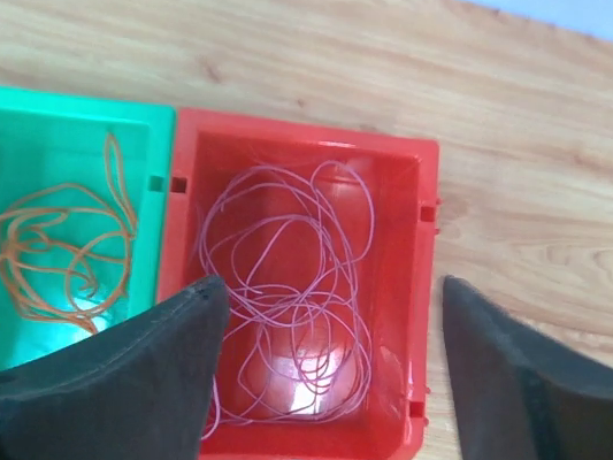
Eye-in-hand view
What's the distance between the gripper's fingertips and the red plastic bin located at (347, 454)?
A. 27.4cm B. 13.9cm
B.
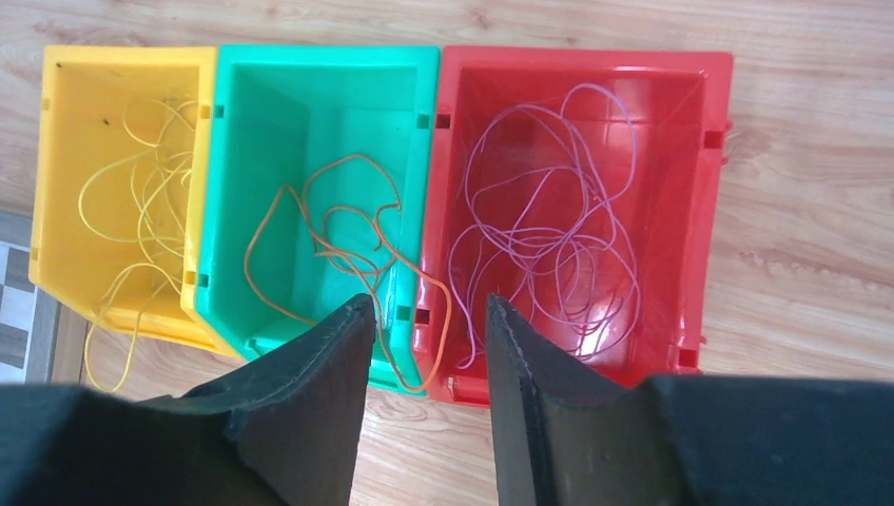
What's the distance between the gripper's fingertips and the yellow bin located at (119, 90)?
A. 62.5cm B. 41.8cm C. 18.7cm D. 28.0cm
D.
